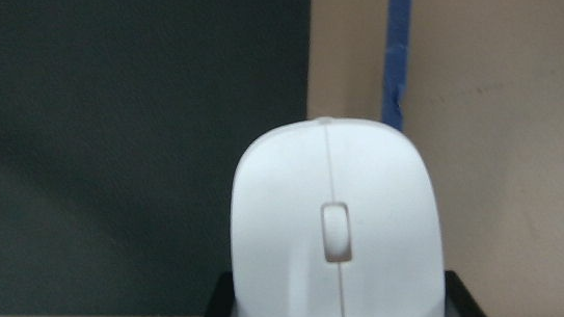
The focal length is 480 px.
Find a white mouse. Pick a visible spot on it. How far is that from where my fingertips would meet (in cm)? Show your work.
Where the fingertips would meet: at (337, 296), depth ≈ 16.0 cm
White mouse: at (339, 274), depth ≈ 13.1 cm
Forward = object depth − fingertip depth = 13.1 − 16.0 = -2.9 cm
Right of the fingertips ≈ -0.2 cm
Down from the fingertips ≈ -1.7 cm
Distance = √(forward² + right² + down²) = √((-2.9)² + (-0.2)² + (-1.7)²) = 3.4 cm
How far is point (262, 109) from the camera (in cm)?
20.8
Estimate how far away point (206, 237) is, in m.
0.218
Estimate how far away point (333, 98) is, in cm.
21.0
